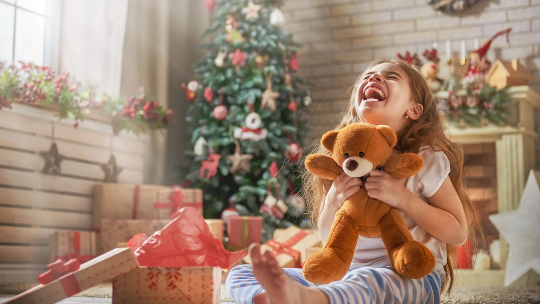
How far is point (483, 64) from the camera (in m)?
3.26
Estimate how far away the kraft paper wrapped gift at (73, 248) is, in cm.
263.1
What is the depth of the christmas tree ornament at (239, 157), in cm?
334.0
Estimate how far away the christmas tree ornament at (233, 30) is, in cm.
349.4
